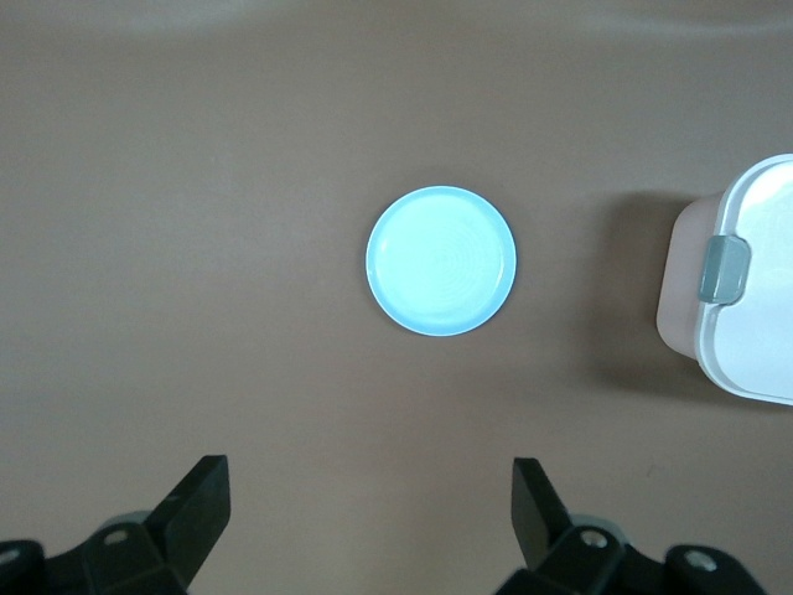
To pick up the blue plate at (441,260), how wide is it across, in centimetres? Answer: 18.7 centimetres
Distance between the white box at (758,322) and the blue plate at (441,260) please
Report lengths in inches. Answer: 13.3 inches
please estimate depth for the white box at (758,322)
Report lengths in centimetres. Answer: 45.9 centimetres
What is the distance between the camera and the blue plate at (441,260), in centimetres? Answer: 61.0 centimetres
